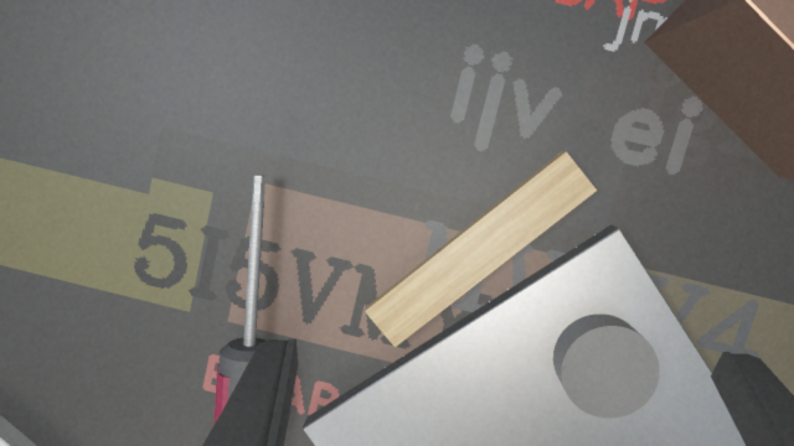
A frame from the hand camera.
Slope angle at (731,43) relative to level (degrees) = 90°
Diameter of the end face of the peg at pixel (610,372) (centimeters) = 3 cm
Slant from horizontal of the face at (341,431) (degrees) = 0°
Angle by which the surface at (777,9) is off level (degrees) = 0°
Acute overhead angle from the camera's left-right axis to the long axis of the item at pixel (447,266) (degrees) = 39°
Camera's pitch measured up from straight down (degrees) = 8°
